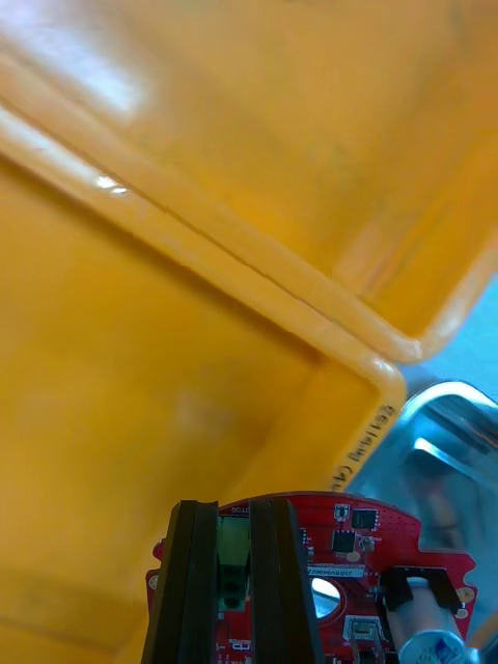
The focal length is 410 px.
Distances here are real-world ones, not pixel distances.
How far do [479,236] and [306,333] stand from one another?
0.104 metres

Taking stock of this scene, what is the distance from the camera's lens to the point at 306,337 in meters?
0.195

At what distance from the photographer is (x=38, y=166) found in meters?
0.151

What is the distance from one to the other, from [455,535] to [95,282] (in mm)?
358

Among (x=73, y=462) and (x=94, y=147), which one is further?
(x=73, y=462)

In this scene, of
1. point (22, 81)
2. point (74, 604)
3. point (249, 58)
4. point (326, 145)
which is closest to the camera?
point (22, 81)

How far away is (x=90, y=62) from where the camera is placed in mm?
201

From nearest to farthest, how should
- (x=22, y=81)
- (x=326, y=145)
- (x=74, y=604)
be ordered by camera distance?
1. (x=22, y=81)
2. (x=326, y=145)
3. (x=74, y=604)

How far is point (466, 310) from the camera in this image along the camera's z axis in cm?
20.7

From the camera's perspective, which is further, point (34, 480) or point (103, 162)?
point (34, 480)

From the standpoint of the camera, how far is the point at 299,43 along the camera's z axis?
21.9 cm

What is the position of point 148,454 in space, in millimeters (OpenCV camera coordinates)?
(-58, 86, 262)

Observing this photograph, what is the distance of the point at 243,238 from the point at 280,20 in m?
0.132

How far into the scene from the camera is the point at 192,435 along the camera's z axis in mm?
266

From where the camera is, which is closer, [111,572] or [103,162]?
[103,162]

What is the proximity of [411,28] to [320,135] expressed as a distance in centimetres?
7.9

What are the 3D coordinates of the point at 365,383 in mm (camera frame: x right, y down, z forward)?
(68, 33, 219)

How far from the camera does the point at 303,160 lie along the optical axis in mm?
236

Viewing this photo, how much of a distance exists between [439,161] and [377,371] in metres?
0.146

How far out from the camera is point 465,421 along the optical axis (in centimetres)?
31.0

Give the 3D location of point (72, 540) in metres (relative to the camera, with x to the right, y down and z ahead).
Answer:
(-0.110, 0.144, 0.266)

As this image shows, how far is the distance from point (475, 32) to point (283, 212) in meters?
0.155

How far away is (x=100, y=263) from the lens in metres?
0.226
